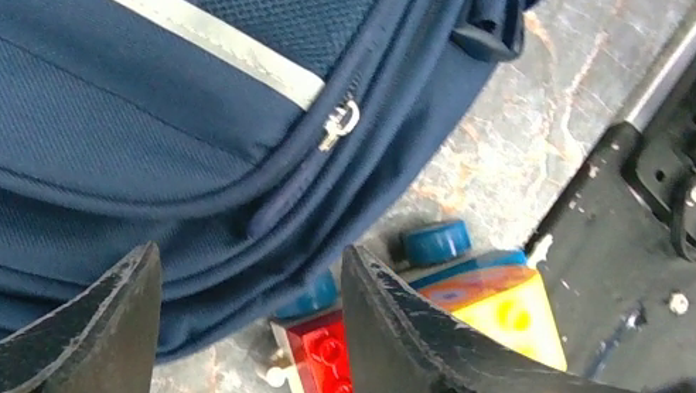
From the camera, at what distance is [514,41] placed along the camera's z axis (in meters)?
0.239

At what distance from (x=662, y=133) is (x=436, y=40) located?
18.4cm

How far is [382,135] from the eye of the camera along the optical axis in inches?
8.01

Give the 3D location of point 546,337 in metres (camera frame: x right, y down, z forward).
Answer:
(0.061, 0.044, 0.203)

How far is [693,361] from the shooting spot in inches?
13.20

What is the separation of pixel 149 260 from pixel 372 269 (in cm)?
4.7

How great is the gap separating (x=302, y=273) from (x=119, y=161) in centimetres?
7.2

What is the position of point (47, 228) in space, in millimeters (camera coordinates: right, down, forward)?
(-77, 8, 147)

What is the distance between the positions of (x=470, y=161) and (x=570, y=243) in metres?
0.067

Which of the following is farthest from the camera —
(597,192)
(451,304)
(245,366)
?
(597,192)

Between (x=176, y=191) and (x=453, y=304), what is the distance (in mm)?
96

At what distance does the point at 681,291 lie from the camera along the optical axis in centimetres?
33.7

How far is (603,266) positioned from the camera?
32.2 centimetres

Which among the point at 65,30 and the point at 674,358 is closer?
the point at 65,30

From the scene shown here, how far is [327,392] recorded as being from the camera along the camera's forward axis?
212 mm

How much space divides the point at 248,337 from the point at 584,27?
23.1cm

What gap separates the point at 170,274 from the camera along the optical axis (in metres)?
0.160

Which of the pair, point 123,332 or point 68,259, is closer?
point 123,332

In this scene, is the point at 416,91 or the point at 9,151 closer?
the point at 9,151

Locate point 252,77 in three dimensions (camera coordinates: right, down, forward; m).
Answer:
(-0.024, -0.030, 0.151)

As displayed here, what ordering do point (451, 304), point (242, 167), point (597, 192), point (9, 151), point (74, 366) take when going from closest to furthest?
1. point (74, 366)
2. point (9, 151)
3. point (242, 167)
4. point (451, 304)
5. point (597, 192)

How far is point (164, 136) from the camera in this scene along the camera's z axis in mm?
149

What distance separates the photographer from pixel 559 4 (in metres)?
0.325
